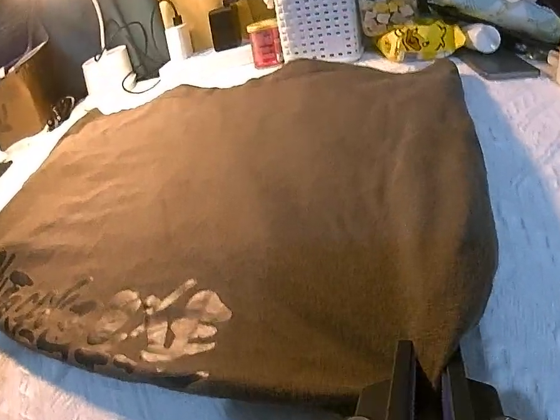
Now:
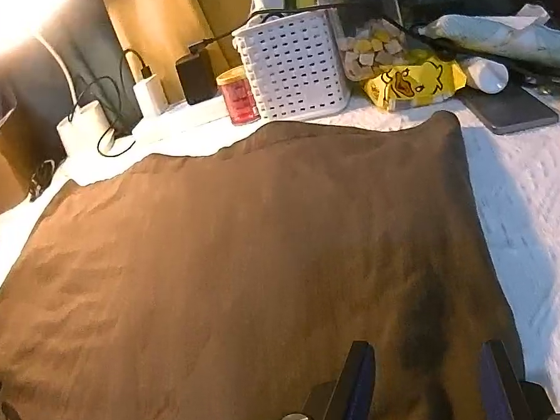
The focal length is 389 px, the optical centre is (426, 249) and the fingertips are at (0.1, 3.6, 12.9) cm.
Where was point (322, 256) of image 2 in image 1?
[335, 160]
